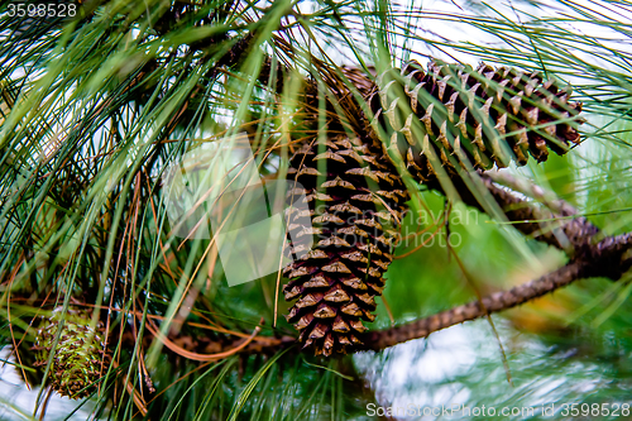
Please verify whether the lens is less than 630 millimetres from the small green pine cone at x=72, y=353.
Yes.
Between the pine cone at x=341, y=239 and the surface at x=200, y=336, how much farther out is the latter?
81 millimetres.
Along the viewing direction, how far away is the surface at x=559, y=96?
213 millimetres.
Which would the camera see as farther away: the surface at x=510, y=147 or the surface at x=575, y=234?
The surface at x=575, y=234.
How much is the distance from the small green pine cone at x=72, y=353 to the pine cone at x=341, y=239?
170 millimetres.
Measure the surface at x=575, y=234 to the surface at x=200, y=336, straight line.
271 millimetres.
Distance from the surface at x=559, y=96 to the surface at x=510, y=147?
31 millimetres.
